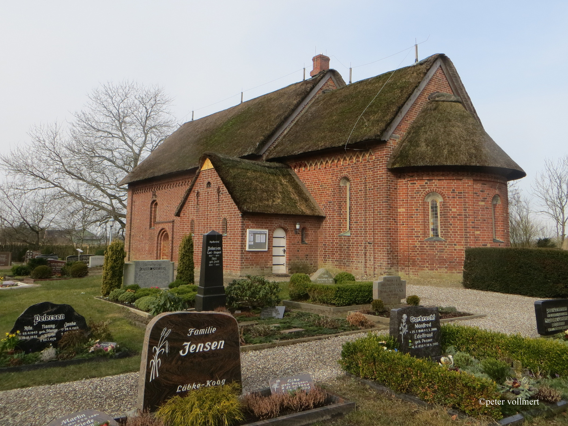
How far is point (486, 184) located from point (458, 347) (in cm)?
1162

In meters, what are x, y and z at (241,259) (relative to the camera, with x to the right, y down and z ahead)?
(-1.69, 1.88, 16.37)

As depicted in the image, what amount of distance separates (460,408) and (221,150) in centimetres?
2006

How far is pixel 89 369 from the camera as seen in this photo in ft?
18.9

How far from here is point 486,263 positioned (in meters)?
14.1

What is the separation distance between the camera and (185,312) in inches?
158

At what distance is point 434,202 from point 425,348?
11.3m

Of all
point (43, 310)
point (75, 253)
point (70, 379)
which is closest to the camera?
point (70, 379)

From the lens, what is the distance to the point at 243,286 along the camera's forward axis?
1017 cm

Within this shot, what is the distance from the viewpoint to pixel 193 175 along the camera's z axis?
22965 millimetres

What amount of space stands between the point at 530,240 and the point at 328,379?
3156cm

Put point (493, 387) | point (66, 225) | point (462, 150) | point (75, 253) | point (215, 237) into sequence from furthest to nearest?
point (66, 225) > point (75, 253) > point (462, 150) > point (215, 237) > point (493, 387)

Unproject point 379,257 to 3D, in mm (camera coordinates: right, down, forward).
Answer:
(3824, 1795, 16313)

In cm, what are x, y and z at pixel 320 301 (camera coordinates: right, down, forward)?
(99, 241, 1105)

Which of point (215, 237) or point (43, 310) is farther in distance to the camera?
point (215, 237)

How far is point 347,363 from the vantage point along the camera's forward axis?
5.56 metres

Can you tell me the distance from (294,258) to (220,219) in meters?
3.70

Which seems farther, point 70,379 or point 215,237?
point 215,237

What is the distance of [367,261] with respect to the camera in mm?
16675

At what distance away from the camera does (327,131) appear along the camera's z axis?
18.6 m

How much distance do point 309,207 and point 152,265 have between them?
24.8ft

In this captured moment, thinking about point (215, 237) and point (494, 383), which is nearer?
point (494, 383)

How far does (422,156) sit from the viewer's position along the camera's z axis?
51.7 feet
